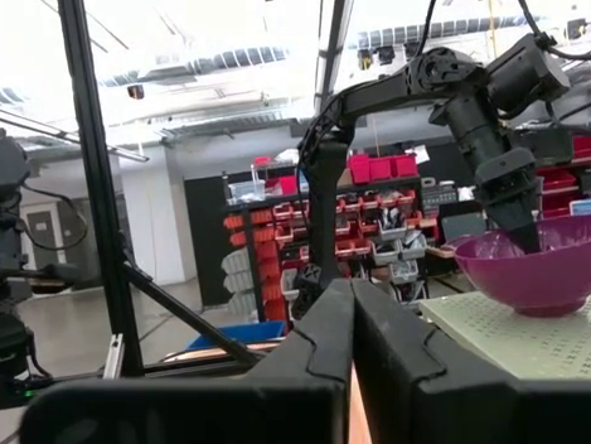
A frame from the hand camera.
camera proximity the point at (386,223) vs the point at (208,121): point at (386,223)
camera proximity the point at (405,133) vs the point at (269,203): point at (269,203)
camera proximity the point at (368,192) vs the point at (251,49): point at (368,192)
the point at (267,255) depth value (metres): 3.11
